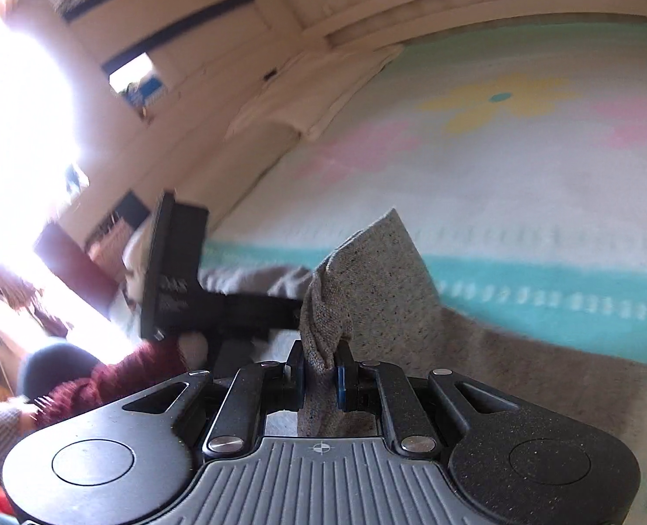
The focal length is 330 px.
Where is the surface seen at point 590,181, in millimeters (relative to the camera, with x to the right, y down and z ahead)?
(308, -99, 276)

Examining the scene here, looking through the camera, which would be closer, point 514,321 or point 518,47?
point 514,321

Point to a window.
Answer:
(14,127)

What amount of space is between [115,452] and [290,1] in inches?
63.78

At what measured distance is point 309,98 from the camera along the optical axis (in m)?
0.881

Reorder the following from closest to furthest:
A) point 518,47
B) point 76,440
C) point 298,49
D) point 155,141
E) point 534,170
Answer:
point 76,440 → point 534,170 → point 518,47 → point 155,141 → point 298,49

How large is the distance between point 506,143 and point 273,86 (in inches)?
36.42

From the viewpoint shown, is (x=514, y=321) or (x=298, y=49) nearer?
(x=514, y=321)

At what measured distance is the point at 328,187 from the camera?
557 millimetres

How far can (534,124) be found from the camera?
39.8cm

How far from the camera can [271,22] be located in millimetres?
1110

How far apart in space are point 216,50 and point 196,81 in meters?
0.170

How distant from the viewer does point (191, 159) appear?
956mm

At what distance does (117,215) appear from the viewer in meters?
0.818

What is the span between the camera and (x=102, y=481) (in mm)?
39

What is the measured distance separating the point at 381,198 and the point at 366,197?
0.099 ft

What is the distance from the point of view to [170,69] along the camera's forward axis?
0.880 metres

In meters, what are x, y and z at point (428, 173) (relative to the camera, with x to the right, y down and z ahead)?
(0.150, -0.130, 0.443)
